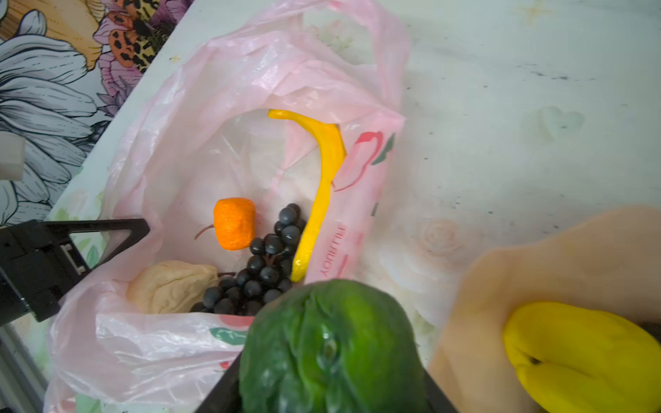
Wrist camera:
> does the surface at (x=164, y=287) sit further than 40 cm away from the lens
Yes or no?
No.
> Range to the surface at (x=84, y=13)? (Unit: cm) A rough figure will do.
39 cm.
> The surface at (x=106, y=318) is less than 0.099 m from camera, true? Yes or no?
No.
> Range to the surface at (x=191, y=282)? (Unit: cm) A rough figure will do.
24 cm.
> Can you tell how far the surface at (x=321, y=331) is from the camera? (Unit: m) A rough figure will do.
0.06 m.
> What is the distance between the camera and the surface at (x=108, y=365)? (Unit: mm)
165 mm.
